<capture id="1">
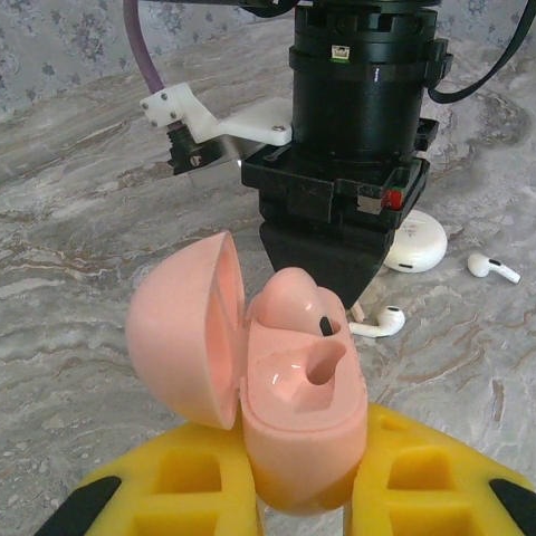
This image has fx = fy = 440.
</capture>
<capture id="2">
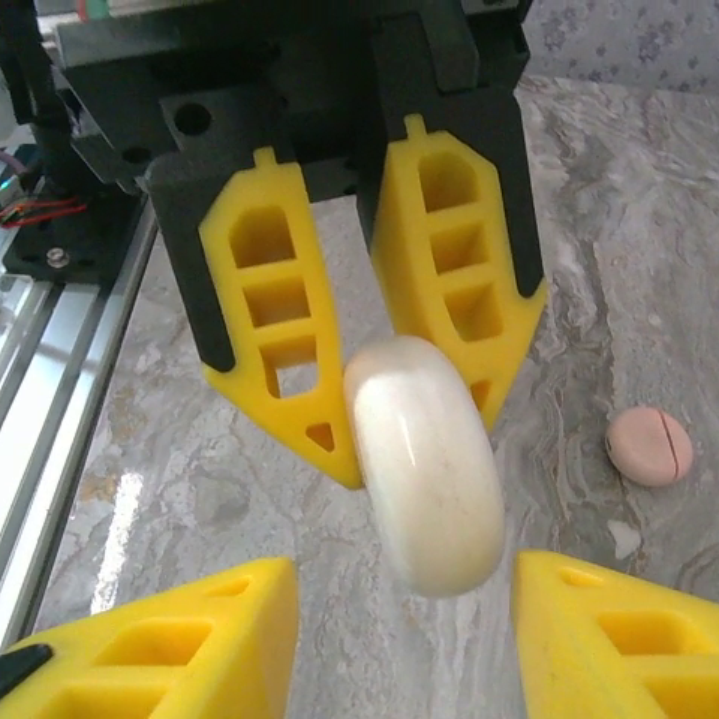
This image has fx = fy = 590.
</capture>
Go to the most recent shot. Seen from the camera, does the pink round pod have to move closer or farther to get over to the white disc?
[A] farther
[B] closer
B
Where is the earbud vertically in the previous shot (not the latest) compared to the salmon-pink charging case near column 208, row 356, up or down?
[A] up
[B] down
A
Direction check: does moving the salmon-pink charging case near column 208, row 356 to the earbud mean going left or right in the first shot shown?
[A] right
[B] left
A
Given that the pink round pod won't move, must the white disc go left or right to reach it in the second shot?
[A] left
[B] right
B
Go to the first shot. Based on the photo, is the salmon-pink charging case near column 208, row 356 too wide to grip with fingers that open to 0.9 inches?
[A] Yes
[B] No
A
